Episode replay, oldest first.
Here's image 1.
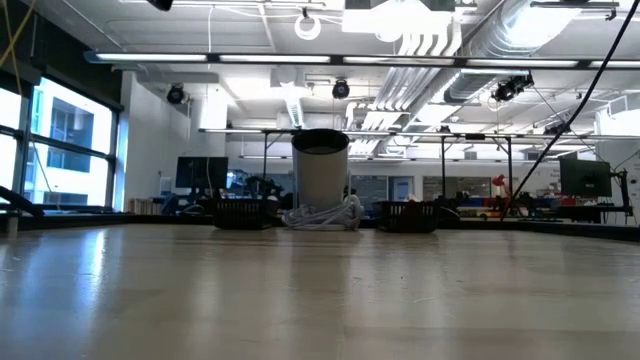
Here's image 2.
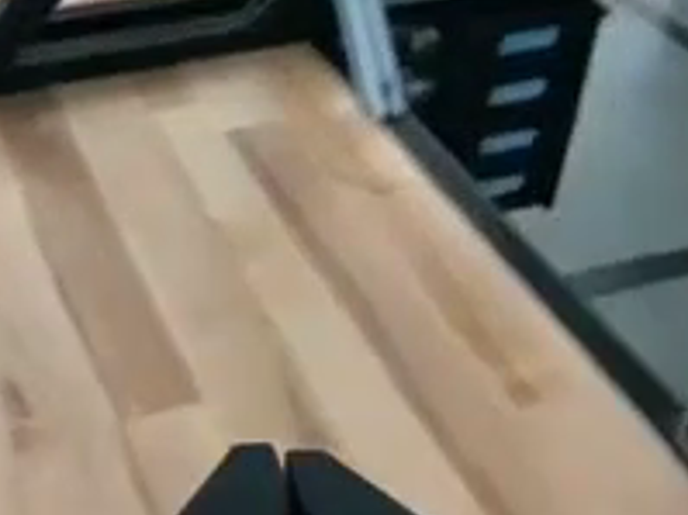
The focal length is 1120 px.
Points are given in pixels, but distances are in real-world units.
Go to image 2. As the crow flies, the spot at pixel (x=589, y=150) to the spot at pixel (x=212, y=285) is 1.90m.
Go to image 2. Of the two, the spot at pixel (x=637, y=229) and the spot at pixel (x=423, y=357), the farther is the spot at pixel (x=637, y=229).
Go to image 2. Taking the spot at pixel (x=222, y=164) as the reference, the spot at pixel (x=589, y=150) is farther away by 1.71m.
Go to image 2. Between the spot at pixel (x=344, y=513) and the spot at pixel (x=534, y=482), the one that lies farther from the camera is the spot at pixel (x=534, y=482).
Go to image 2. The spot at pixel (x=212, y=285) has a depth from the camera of 0.57m.
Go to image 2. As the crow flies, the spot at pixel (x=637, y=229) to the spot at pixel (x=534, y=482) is 1.74m.
